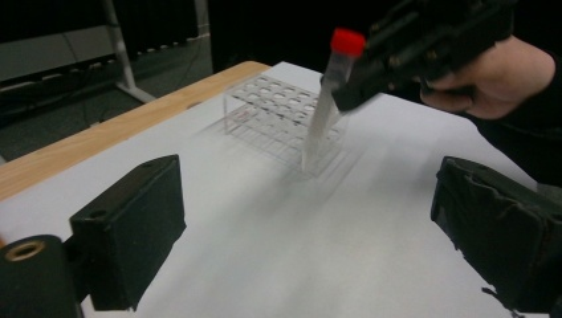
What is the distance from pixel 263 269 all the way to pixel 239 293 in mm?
30

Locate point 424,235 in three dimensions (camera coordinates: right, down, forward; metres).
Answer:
(0.157, 0.083, 0.309)

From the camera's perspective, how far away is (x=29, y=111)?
1.486 m

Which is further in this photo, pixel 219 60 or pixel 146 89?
pixel 146 89

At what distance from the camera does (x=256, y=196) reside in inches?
13.14

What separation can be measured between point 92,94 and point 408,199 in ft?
6.076

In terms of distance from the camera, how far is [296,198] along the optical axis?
338 millimetres

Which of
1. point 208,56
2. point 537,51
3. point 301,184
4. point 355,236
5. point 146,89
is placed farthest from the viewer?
point 208,56

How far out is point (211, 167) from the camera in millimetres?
367

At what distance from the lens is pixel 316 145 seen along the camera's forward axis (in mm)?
248

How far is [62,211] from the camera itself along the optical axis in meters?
0.295

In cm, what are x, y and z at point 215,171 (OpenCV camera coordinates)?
(-8.1, 1.6, 36.2)

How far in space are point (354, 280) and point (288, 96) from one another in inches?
9.38

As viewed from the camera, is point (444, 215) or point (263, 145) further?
point (263, 145)

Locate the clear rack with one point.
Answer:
(281, 115)

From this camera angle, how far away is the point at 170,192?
8.6 centimetres

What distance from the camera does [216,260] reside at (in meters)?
0.267
